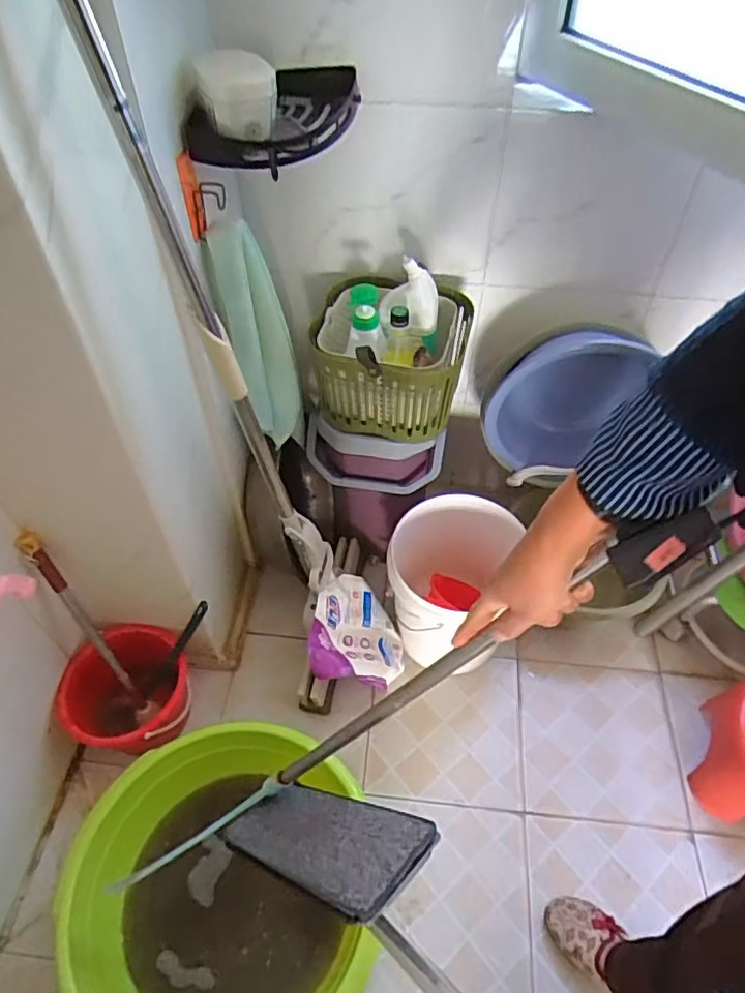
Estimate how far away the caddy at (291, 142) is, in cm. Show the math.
Edges: (183, 149), (359, 88)
Real size ~ 27.3 cm
Size in the image = sqrt((359 - 183)**2 + (149 - 88)**2) = 186 px
Focal length ~ 600 px
Depth = focal length * real size / size in the image = 600 * 27.3 / 186 = 88.1 cm
